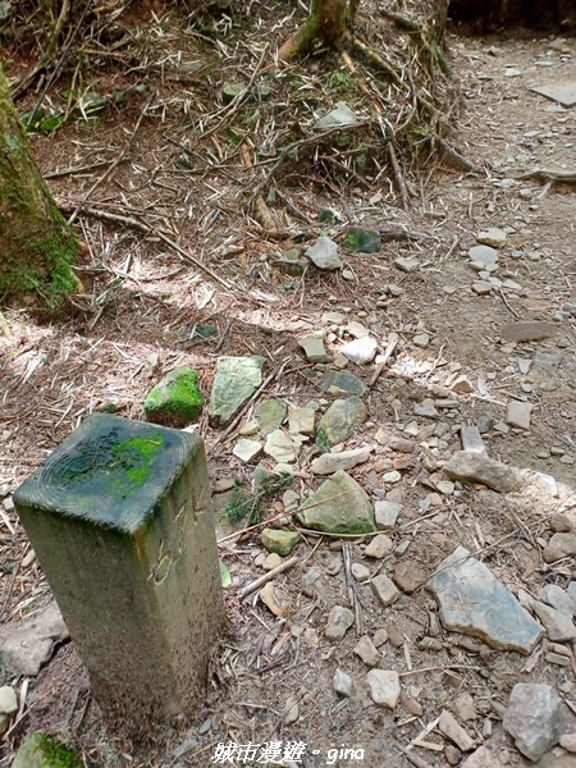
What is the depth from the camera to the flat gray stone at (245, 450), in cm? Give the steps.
Opposite edges: (232, 448), (262, 448)
True size parallel to the image plane: about 11.6 cm
Size in pixels = 262 - 232 = 30 px
Focal length: about 570 px
Distance = focal length * true size / size in pixels = 570 * 11.6 / 30 = 220.4 cm
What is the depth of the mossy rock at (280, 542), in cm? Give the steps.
Opposite edges: (260, 538), (300, 538)
True size parallel to the image plane: about 13.3 cm
Size in pixels = 300 - 260 = 40 px
Distance = focal length * true size / size in pixels = 570 * 13.3 / 40 = 189.5 cm
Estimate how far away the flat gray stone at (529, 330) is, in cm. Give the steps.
Opposite edges: (501, 332), (556, 330)
True size parallel to the image plane: about 27.2 cm
Size in pixels = sqrt((556 - 501)^2 + (332 - 330)^2) = 55 px
Distance = focal length * true size / size in pixels = 570 * 27.2 / 55 = 281.9 cm
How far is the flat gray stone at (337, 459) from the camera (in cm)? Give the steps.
Opposite edges: (310, 468), (370, 453)
True size parallel to the image plane: about 23.2 cm
Size in pixels = sqrt((370 - 310)^2 + (468 - 453)^2) = 62 px
Distance = focal length * true size / size in pixels = 570 * 23.2 / 62 = 213.3 cm
